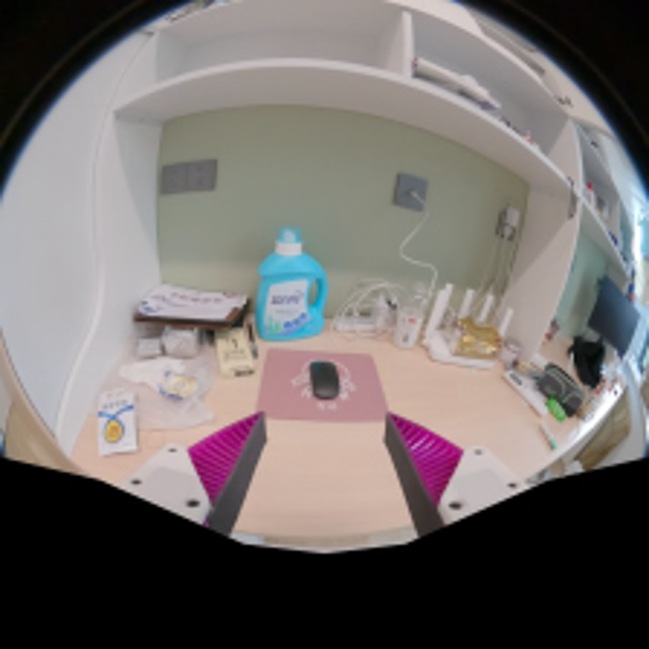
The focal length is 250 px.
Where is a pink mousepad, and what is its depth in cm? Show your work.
Location: (285, 392)
Endpoints: (263, 382), (381, 390)
Size in pixels = √((381 − 263)² + (390 − 382)²) = 118 px
True size ≈ 25.6 cm
Distance = focal length × true size / size in pixels = 250 × 25.6 / 118 = 54.2 cm
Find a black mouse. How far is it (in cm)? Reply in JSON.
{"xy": [325, 383], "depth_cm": 50.9}
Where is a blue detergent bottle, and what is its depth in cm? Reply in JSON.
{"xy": [282, 311], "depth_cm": 60.0}
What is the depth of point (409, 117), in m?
0.423
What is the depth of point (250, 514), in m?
0.274
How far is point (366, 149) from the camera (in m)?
0.525
